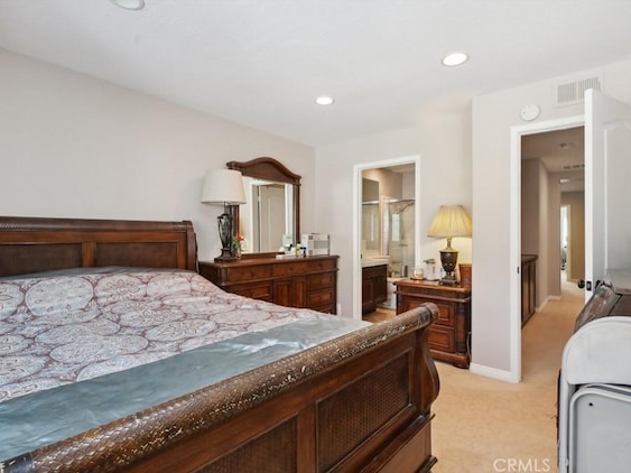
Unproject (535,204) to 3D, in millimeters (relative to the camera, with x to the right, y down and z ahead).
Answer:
(3595, -523, 5396)

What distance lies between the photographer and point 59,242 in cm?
237

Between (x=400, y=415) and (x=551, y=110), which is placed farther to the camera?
(x=551, y=110)

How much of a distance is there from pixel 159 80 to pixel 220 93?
1.58 feet

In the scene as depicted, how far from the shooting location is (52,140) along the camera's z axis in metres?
2.41

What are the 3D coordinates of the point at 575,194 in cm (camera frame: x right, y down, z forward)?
(642, -104, 813)

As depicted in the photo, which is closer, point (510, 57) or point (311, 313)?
point (311, 313)

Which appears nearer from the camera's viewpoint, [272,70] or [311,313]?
[311,313]

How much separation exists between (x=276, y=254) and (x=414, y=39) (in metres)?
2.73

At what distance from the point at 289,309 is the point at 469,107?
2592 mm

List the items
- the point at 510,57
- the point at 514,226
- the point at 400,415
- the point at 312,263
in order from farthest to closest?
1. the point at 312,263
2. the point at 514,226
3. the point at 510,57
4. the point at 400,415

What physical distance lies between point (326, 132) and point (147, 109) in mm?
1967

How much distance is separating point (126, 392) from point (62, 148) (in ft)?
7.52

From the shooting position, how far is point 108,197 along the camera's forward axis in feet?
8.84

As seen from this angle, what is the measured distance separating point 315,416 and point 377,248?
194 inches

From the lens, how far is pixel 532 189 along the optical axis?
537 cm

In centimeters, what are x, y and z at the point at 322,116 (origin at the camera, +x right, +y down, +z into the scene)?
(7, -126, 347)

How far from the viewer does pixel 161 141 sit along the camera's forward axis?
3041 millimetres

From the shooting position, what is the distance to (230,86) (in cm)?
277

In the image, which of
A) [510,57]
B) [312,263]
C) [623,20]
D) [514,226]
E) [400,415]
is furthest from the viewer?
[312,263]

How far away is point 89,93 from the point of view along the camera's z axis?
8.49 ft

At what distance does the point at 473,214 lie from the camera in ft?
9.62

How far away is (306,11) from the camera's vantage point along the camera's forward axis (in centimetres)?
181
